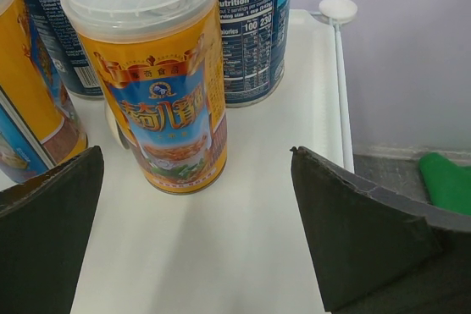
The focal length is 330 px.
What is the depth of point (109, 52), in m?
0.132
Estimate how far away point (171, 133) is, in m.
0.168
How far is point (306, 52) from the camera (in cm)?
29.4
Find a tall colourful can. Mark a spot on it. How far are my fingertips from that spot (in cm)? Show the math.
Where the fingertips would meet: pixel (195, 157), depth ≈ 14.9 cm
Tall colourful can: pixel (138, 0), depth ≈ 12.5 cm
Ahead = object depth − fingertip depth = 12.5 − 14.9 = -2.4 cm
Right of the fingertips ≈ -2.1 cm
Down from the fingertips ≈ -6.2 cm
Straight-line distance = √(ahead² + right² + down²) = √((-2.4)² + (-2.1)² + (-6.2)²) = 7.0 cm
